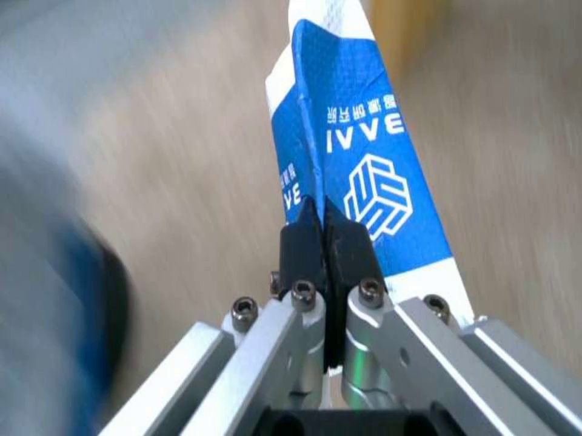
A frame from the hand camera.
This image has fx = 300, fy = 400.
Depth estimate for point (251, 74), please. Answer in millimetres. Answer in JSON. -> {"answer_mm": 709}
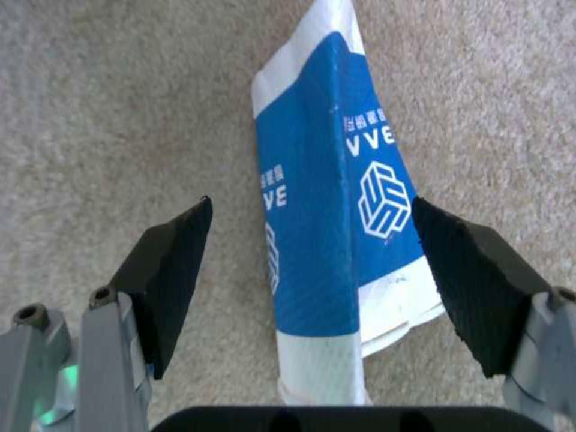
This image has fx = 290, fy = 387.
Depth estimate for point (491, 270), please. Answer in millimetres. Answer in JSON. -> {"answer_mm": 86}
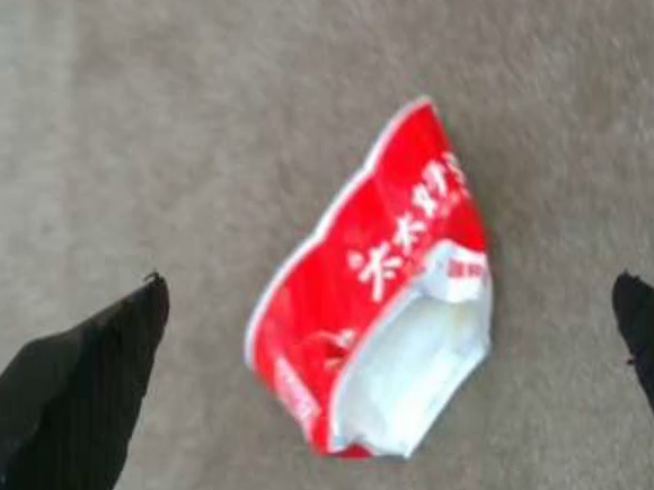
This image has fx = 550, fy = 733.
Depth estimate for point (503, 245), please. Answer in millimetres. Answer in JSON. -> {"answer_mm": 301}
